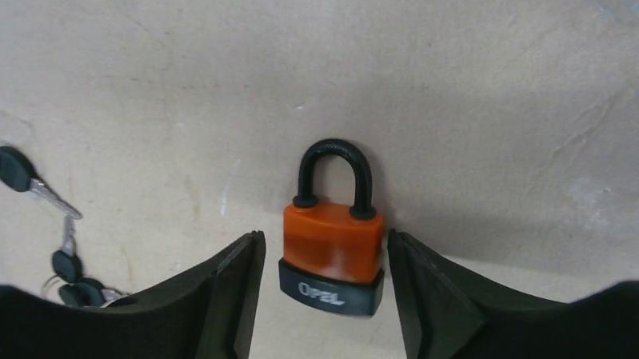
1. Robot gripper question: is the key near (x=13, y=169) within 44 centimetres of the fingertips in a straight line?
yes
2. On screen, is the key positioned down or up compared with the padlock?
up
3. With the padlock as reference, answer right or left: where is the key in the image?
left
